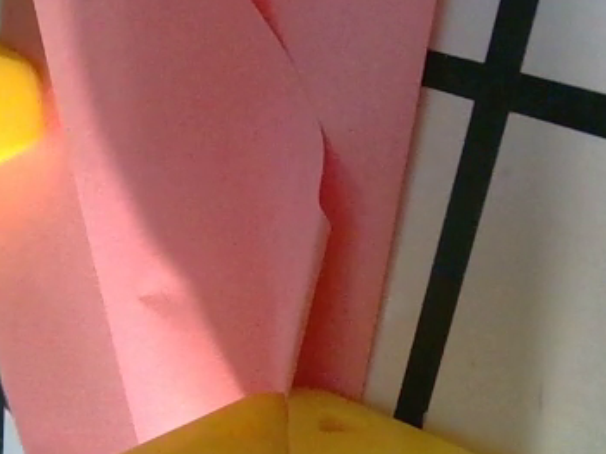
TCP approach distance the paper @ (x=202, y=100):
20mm
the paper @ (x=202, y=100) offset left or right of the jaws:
left 11mm
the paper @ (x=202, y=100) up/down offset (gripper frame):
up 40mm
